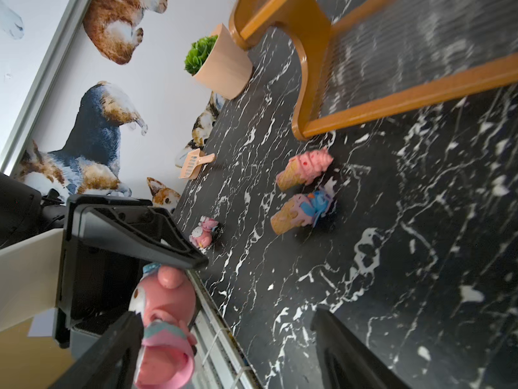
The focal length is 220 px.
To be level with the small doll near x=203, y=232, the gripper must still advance 29 centimeters.
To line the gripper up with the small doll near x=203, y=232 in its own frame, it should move 5 centimeters to the left and 16 centimeters down.
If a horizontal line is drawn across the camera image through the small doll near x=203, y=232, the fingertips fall below it.
